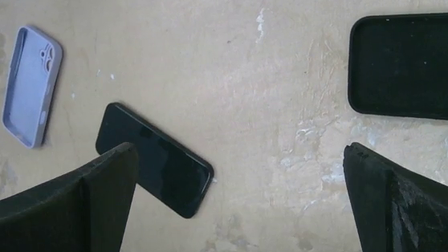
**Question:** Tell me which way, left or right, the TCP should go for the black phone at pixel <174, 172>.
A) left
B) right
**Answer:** A

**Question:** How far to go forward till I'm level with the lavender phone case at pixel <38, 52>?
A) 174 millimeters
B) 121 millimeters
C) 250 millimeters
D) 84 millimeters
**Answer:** C

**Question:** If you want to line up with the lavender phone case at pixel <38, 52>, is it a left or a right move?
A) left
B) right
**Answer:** A

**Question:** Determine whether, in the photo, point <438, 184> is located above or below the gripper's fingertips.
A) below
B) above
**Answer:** A

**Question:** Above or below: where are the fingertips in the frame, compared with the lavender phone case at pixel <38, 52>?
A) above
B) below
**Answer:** B

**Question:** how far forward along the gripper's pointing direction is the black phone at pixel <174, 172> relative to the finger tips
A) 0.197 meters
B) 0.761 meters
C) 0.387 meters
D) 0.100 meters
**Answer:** D

